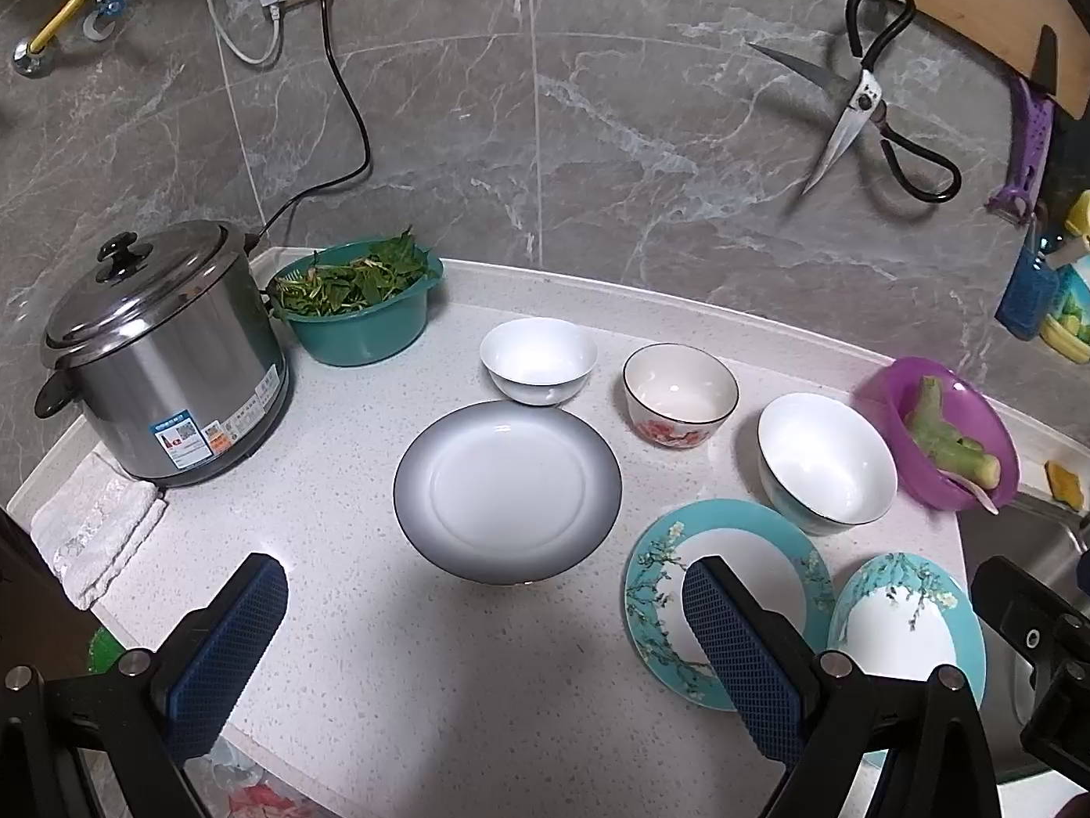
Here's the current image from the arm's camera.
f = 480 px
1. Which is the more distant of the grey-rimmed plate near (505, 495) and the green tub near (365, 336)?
the green tub
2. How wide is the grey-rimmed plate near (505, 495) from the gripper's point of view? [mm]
roughly 217 mm
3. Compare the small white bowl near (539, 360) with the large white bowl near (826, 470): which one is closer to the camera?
the large white bowl
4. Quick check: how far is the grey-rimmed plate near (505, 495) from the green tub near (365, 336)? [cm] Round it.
roughly 24 cm
